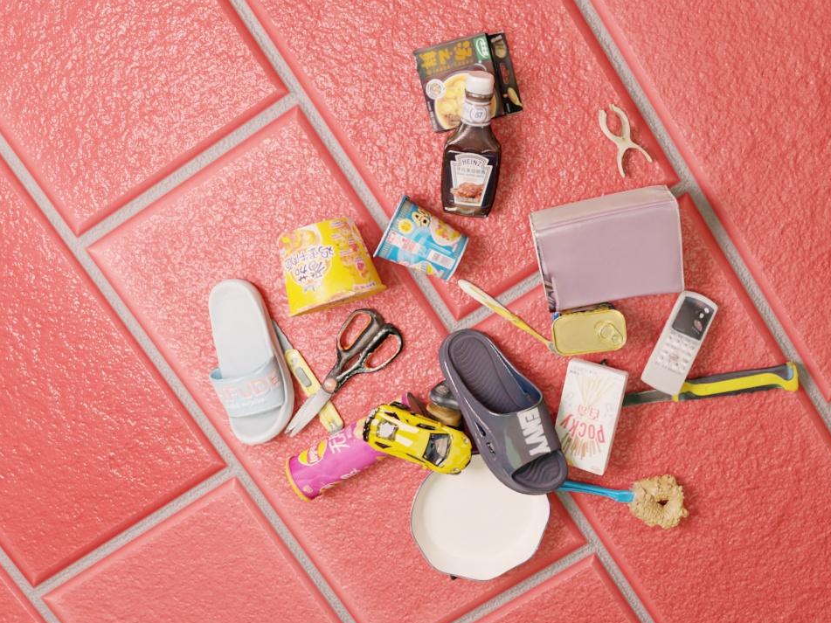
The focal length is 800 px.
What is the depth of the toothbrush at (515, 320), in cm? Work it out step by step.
Opposite edges: (458, 280), (554, 347)
Real size parallel to the image plane ≈ 17.1 cm
Size in pixels = √((554 − 458)² + (347 − 280)²) = 117 px
Distance from the camera = focal length × real size ÷ size in pixels = 800 × 17.1 ÷ 117 = 116.9 cm
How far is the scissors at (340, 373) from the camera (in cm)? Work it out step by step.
Opposite edges: (383, 317), (286, 434)
Real size parallel to the image plane ≈ 22.3 cm
Size in pixels = √((383 − 286)² + (434 − 317)²) = 152 px
Distance from the camera = focal length × real size ÷ size in pixels = 800 × 22.3 ÷ 152 = 117.4 cm
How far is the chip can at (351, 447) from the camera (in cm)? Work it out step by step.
Opposite edges: (290, 485), (424, 409)
Real size parallel to the image plane ≈ 22.7 cm
Size in pixels = √((424 − 290)² + (485 − 409)²) = 154 px
Distance from the camera = focal length × real size ÷ size in pixels = 800 × 22.7 ÷ 154 = 117.9 cm
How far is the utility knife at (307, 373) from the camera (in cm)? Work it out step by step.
Opposite edges: (272, 323), (338, 431)
Real size parallel to the image plane ≈ 18.8 cm
Size in pixels = √((338 − 272)² + (431 − 323)²) = 127 px
Distance from the camera = focal length × real size ÷ size in pixels = 800 × 18.8 ÷ 127 = 118.4 cm
